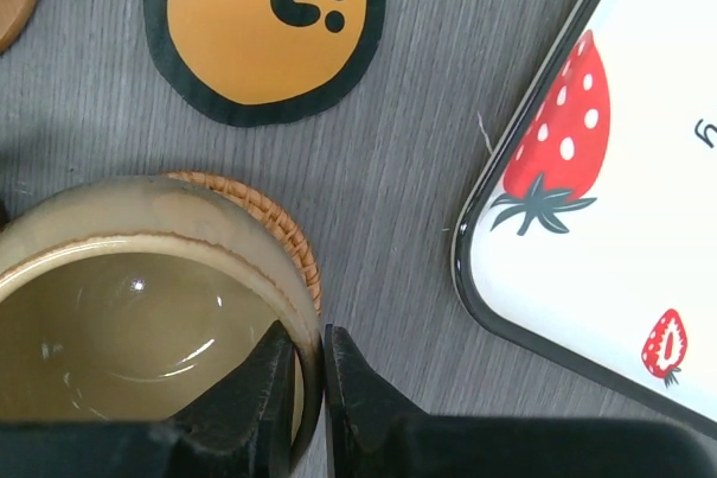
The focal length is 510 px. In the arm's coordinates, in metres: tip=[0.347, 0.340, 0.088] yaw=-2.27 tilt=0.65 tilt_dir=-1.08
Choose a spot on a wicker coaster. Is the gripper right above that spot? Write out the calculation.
Wicker coaster: pixel (267, 205)
Where the gripper would land: (264, 269)
Error right in the image ≈ 0.001 m
Error up in the image ≈ 0.027 m
Image right, in the arm's axes = (cos(yaw), sin(yaw)) = (cos(-2.27), sin(-2.27)) = (-0.644, -0.765)
Image up, in the arm's axes = (-sin(yaw), cos(yaw)) = (0.765, -0.644)
Move = error right × image right + error up × image up = 0.001 × (-0.644, -0.765) + 0.027 × (0.765, -0.644) = (0.020, -0.018) m
Goal = tip + move = (0.347, 0.340) + (0.020, -0.018) = (0.367, 0.322) m
Length of the move = √(0.020² + (-0.018)²) = 0.027 m
Lined up (within 0.02 m)? 0.027 ≥ 0.02, so no
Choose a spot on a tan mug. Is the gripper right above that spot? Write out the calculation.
Tan mug: pixel (127, 291)
Where the gripper would land: (264, 269)
Error right in the image ≈ -0.051 m
Error up in the image ≈ 0.007 m (measured in the arm's xy plane; from this camera angle, the point appears below the landing spot)
Image right, in the arm's axes = (cos(yaw), sin(yaw)) = (cos(-2.27), sin(-2.27)) = (-0.644, -0.765)
Image up, in the arm's axes = (-sin(yaw), cos(yaw)) = (0.765, -0.644)
Move = error right × image right + error up × image up = -0.051 × (-0.644, -0.765) + 0.007 × (0.765, -0.644) = (0.038, 0.035) m
Goal = tip + move = (0.347, 0.340) + (0.038, 0.035) = (0.385, 0.375) m
Length of the move = √(0.038² + 0.035²) = 0.052 m
Lined up (within 0.02 m)? 0.052 ≥ 0.02, so no
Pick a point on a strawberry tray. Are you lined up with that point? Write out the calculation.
Strawberry tray: pixel (637, 237)
Where the gripper would land: (264, 269)
Error right in the image ≈ 0.184 m
Error up in the image ≈ 0.005 m
Image right, in the arm's axes = (cos(yaw), sin(yaw)) = (cos(-2.27), sin(-2.27)) = (-0.644, -0.765)
Image up, in the arm's axes = (-sin(yaw), cos(yaw)) = (0.765, -0.644)
Move = error right × image right + error up × image up = 0.184 × (-0.644, -0.765) + 0.005 × (0.765, -0.644) = (-0.115, -0.144) m
Goal = tip + move = (0.347, 0.340) + (-0.115, -0.144) = (0.232, 0.196) m
Length of the move = √((-0.115)² + (-0.144)²) = 0.184 m
Lined up (within 0.02 m)? 0.184 ≥ 0.02, so no
